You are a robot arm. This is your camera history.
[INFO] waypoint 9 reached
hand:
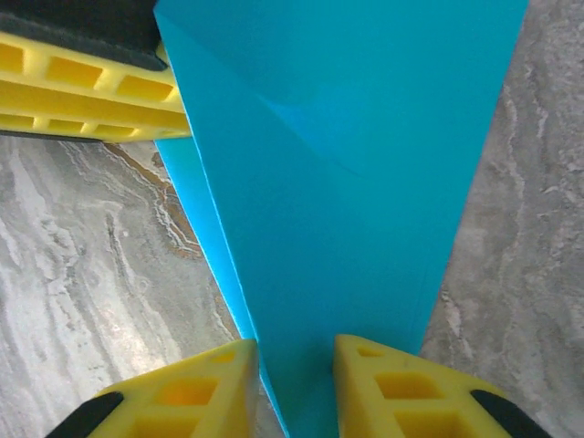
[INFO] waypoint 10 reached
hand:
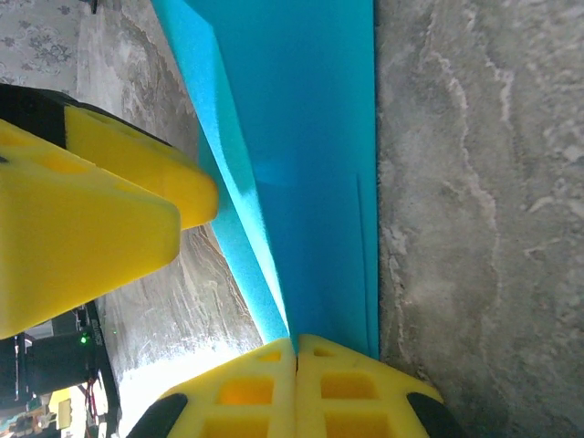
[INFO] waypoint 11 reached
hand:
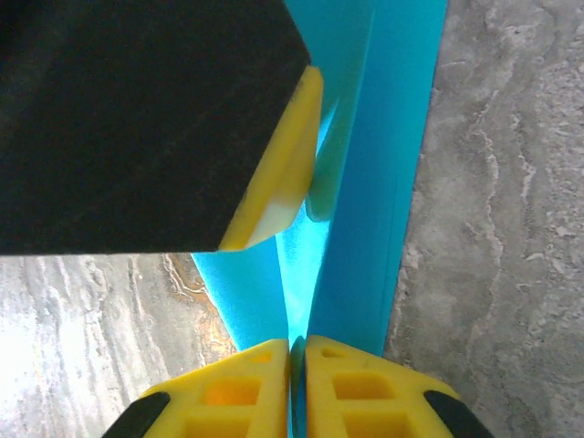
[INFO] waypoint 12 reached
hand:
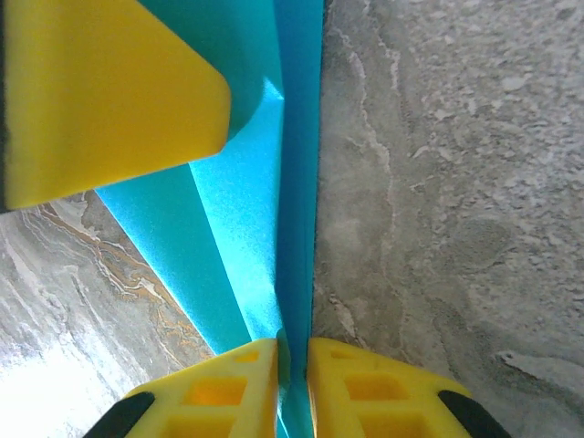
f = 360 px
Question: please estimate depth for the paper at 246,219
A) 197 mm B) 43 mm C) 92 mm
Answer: C

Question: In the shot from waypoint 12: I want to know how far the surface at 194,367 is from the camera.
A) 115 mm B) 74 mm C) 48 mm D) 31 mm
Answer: B

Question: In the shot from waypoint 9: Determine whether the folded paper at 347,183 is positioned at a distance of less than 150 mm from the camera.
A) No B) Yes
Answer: B

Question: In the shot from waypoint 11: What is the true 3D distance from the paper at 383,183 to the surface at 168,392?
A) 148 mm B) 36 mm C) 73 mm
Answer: C

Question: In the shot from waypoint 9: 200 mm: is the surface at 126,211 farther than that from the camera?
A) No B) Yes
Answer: A

